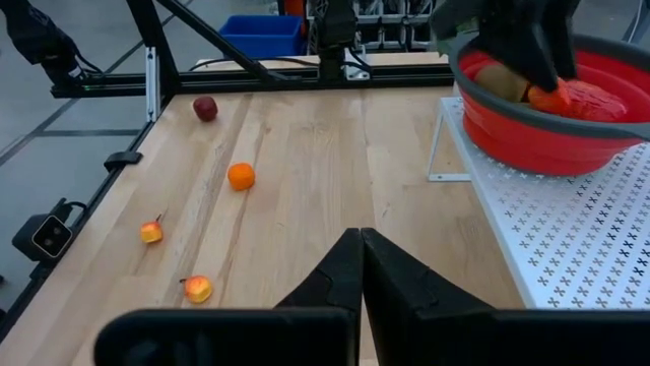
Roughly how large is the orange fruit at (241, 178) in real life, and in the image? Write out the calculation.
True size: about 4.1 cm
Endpoints: (241, 163), (241, 189)
Apparent size = 189 - 163 = 26 px
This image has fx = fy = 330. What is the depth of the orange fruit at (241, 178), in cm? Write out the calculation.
Depth = focal length * true size / apparent size = 330 * 4.1 / 26 = 52.0 cm
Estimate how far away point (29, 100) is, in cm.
252.5
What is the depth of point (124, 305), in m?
0.378
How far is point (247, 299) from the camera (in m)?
0.379
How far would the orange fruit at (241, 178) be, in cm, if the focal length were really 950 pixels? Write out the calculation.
Depth = focal length * true size / apparent size = 950 * 4.1 / 26 = 149.8 cm
